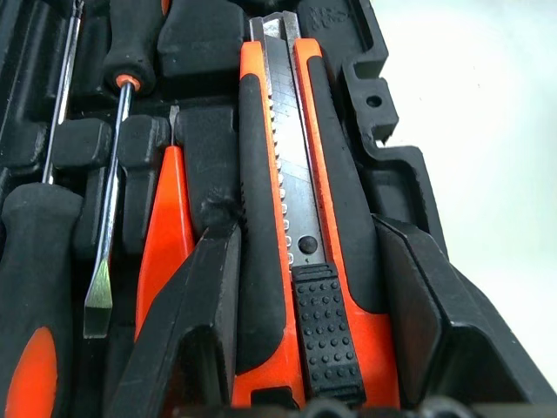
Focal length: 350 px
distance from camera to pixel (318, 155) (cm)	10.9
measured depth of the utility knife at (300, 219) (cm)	10.4
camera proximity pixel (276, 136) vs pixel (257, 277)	pixel (257, 277)
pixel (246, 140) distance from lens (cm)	11.1
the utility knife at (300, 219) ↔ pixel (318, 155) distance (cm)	2.1
